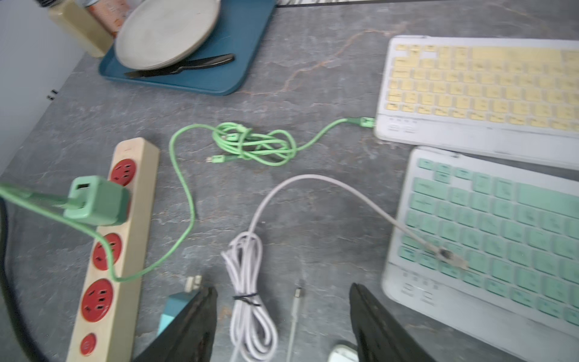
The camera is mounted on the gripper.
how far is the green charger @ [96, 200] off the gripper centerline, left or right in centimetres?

18.3 to the left

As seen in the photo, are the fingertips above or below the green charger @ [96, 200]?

below

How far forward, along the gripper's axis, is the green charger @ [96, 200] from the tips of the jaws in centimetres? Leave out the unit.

10.3

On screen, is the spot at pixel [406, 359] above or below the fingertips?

below

